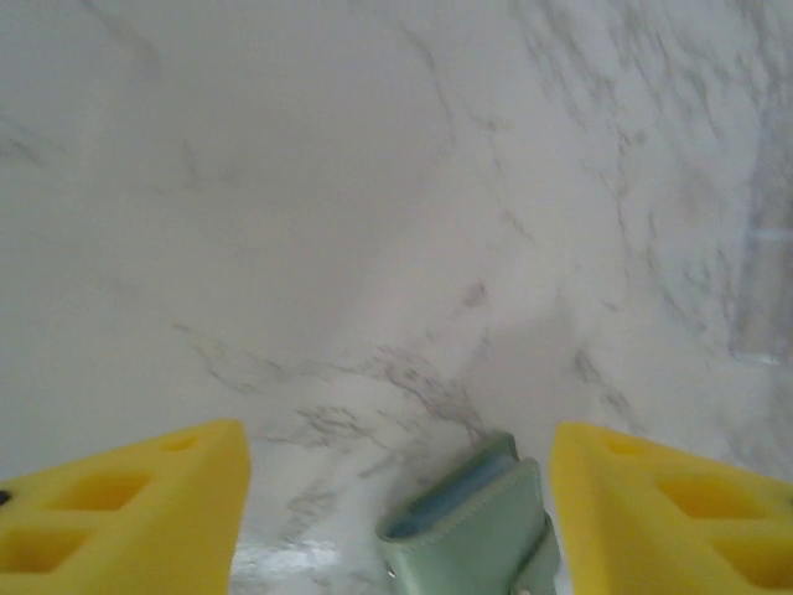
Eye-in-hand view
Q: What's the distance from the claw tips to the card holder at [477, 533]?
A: Approximately 0.111m.
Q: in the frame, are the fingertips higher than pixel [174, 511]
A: Yes.
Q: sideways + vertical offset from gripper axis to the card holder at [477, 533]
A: Right 0.030m; down 0.096m.
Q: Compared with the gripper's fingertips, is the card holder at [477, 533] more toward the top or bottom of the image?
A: Bottom.
